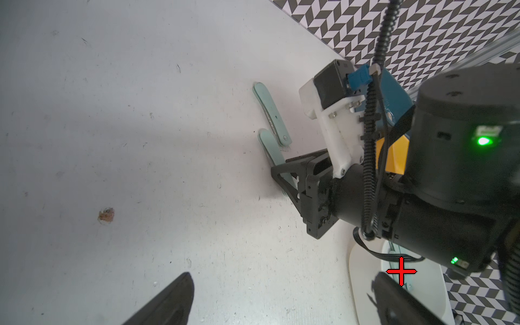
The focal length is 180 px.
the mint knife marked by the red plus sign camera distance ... 40.4 cm
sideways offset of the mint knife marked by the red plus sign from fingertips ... 27.7 cm right
